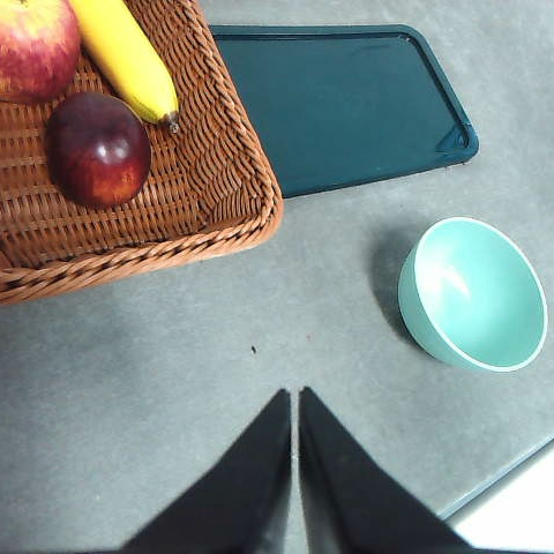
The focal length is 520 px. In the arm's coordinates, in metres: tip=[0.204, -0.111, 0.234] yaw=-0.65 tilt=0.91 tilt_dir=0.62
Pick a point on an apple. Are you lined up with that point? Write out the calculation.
Apple: pixel (15, 47)
Spot straight below the gripper: (165, 498)
Offset right in the picture ≈ -0.121 m
Offset up in the picture ≈ 0.222 m
Picture right, in the arm's axes = (cos(yaw), sin(yaw)) = (cos(-0.65), sin(-0.65)) = (0.796, -0.605)
Picture up, in the arm's axes = (-sin(yaw), cos(yaw)) = (0.605, 0.796)
Move = offset right · picture right + offset up · picture up = -0.121 · (0.796, -0.605) + 0.222 · (0.605, 0.796) = (0.038, 0.250) m
New position = tip + move = (0.204, -0.111) + (0.038, 0.250) = (0.242, 0.139) m
Length of the move = √(0.038² + 0.250²) = 0.253 m
Lined up (within 0.02 m)? 0.253 ≥ 0.02, so no
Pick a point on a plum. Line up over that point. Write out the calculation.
Plum: pixel (98, 150)
Spot straight below the gripper: (165, 498)
Offset right in the picture ≈ -0.068 m
Offset up in the picture ≈ 0.170 m
Picture right, in the arm's axes = (cos(yaw), sin(yaw)) = (cos(-0.65), sin(-0.65)) = (0.796, -0.605)
Picture up, in the arm's axes = (-sin(yaw), cos(yaw)) = (0.605, 0.796)
Move = offset right · picture right + offset up · picture up = -0.068 · (0.796, -0.605) + 0.170 · (0.605, 0.796) = (0.049, 0.176) m
New position = tip + move = (0.204, -0.111) + (0.049, 0.176) = (0.253, 0.065) m
Length of the move = √(0.049² + 0.176²) = 0.183 m
Already lined up (within 0.02 m)? 0.183 ≥ 0.02, so no
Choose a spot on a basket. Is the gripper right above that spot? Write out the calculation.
Basket: pixel (219, 230)
Spot straight below the gripper: (165, 498)
Offset right in the picture ≈ 0.005 m
Offset up in the picture ≈ 0.141 m
Picture right, in the arm's axes = (cos(yaw), sin(yaw)) = (cos(-0.65), sin(-0.65)) = (0.796, -0.605)
Picture up, in the arm's axes = (-sin(yaw), cos(yaw)) = (0.605, 0.796)
Move = offset right · picture right + offset up · picture up = 0.005 · (0.796, -0.605) + 0.141 · (0.605, 0.796) = (0.089, 0.109) m
New position = tip + move = (0.204, -0.111) + (0.089, 0.109) = (0.293, -0.002) m
Length of the move = √(0.089² + 0.109²) = 0.141 m
Lined up (within 0.02 m)? 0.141 ≥ 0.02, so no
